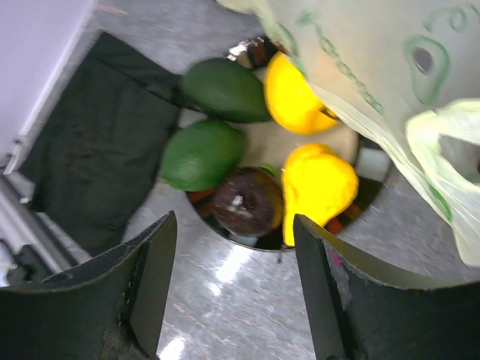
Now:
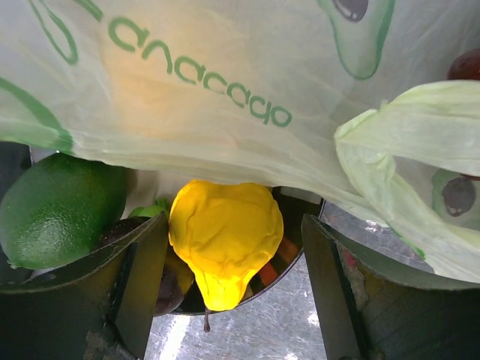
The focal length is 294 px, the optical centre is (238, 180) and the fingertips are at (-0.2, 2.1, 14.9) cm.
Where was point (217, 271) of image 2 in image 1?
[306, 210]
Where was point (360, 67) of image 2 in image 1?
[422, 95]
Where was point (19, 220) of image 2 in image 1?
[174, 154]
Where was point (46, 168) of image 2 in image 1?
[198, 127]
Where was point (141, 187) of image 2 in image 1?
[251, 153]
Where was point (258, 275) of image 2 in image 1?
[327, 226]
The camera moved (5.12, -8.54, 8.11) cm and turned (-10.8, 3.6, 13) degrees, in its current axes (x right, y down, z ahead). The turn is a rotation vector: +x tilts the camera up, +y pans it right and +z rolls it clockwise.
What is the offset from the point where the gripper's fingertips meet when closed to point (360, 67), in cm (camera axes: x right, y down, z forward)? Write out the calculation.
Same point in image 1: (422, 95)
Lens distortion: small
Corrected for the turn = (422, 95) rotated by (10.8, -3.6, -13) degrees = (381, -5)
Parallax in y = -5 - 67 = -72 px
Pixels from centre = -5 - 180 = -185 px
Depth = (focal length * move down - pixels from centre * move ahead) / parallax = (294 * (-8.54) - (-185) * 8.11) / (-72) = (-2510.76 - (-1500.35)) / (-72) = -1010.41 / (-72) = 14.0 cm
Right of the camera = (x - centre x) * depth / focal length = (360 - 238) * 14.0 / 294 = 5.8 cm
Down from the camera = (y - centre y) * depth / focal length = (67 - 180) * 14.0 / 294 = -5.4 cm
From the fingertips = (right, down, depth) - fingertips = (5.8, -5.4, 14.0) - (-0.2, 2.1, 14.9) = (6.0, -7.5, -0.9) cm
Between the fingers? no
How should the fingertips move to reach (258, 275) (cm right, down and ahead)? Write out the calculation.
Same point in image 1: (327, 226)
Lens distortion: small
Corrected for the turn = (327, 226) rotated by (10.8, -3.6, -13) degrees = (309, 152)
Parallax in y = 152 - 275 = -123 px
Pixels from centre = 152 - 180 = -28 px
Depth = (focal length * move down - pixels from centre * move ahead) / parallax = (294 * (-8.54) - (-28) * 8.11) / (-123) = (-2510.76 - (-227.08)) / (-123) = -2283.68 / (-123) = 18.6 cm
Right of the camera = (x - centre x) * depth / focal length = (258 - 238) * 18.6 / 294 = 1.3 cm
Down from the camera = (y - centre y) * depth / focal length = (275 - 180) * 18.6 / 294 = 6.0 cm
From the fingertips = (right, down, depth) - fingertips = (1.3, 6.0, 18.6) - (-0.2, 2.1, 14.9) = (1.5, 3.9, 3.7) cm
Between the fingers? no
